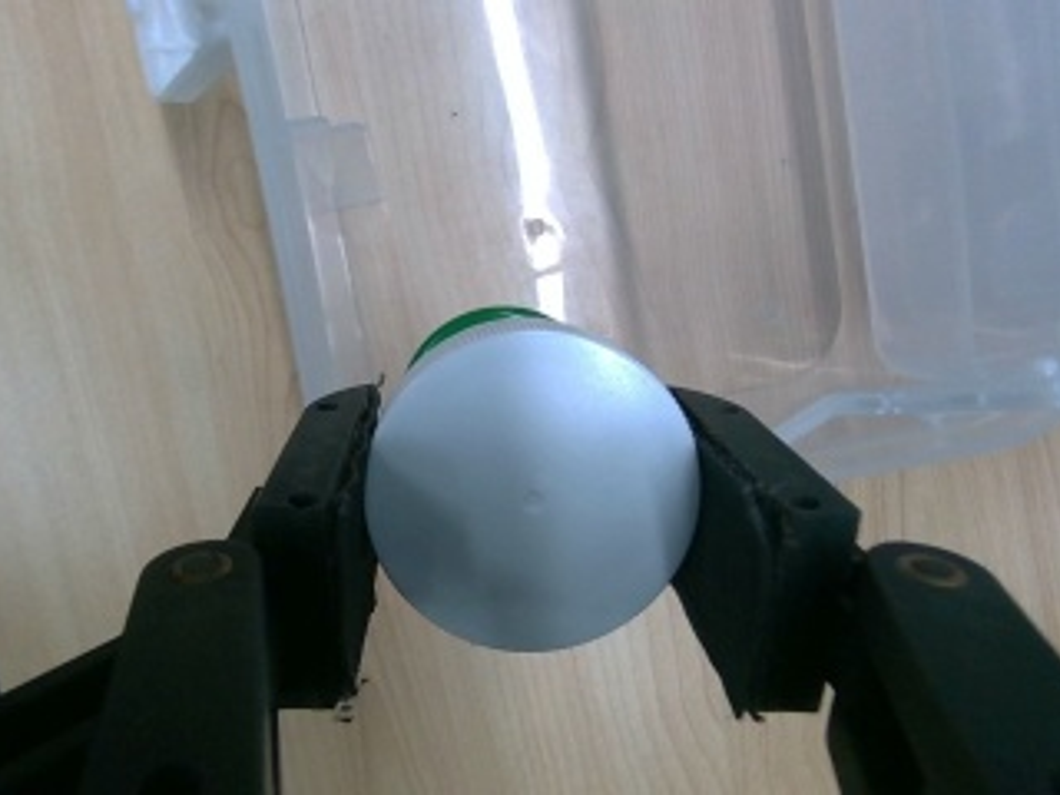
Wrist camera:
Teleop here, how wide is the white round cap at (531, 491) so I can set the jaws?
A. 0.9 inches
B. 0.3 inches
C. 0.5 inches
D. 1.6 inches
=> D
